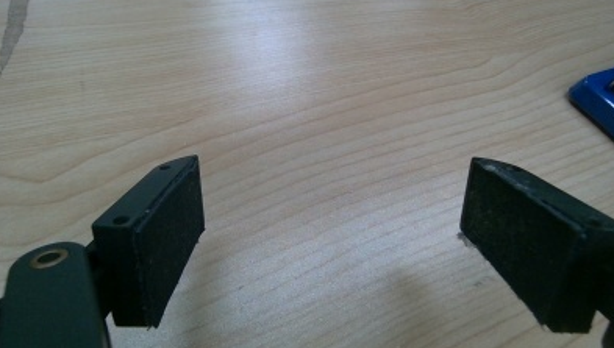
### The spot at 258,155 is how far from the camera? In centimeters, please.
I'd estimate 13.7 cm.

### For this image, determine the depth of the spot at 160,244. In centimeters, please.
The camera is 7.0 cm from the spot at 160,244.

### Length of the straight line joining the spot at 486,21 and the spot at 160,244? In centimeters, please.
The distance is about 23.1 cm.

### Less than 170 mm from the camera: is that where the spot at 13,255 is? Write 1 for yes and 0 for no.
1

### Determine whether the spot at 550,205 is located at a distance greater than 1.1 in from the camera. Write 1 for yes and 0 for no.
1

